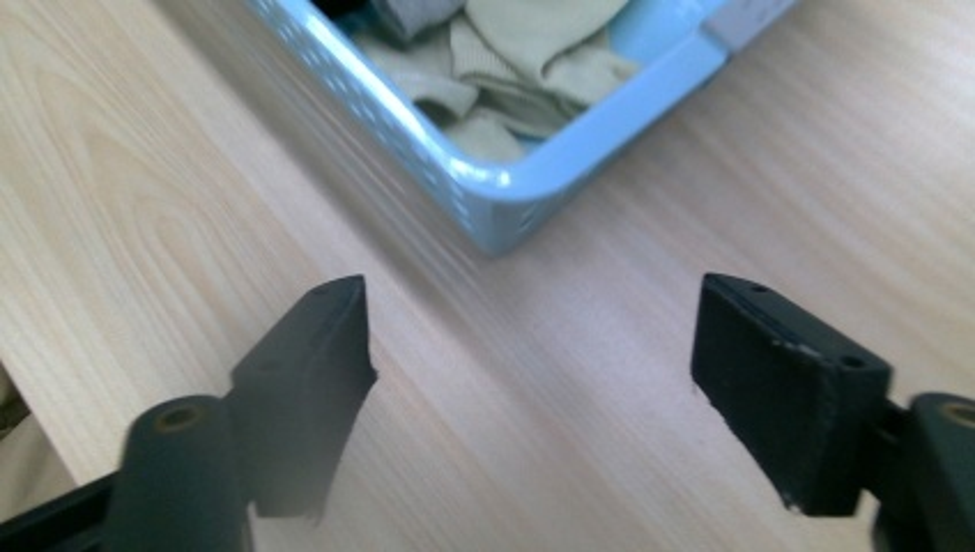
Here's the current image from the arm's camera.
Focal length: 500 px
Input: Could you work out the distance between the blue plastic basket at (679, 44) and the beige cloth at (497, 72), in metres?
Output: 0.08 metres
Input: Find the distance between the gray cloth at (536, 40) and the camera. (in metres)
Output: 0.18 metres
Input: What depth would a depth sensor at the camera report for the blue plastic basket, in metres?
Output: 0.11 metres
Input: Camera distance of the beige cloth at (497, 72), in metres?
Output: 0.18 metres
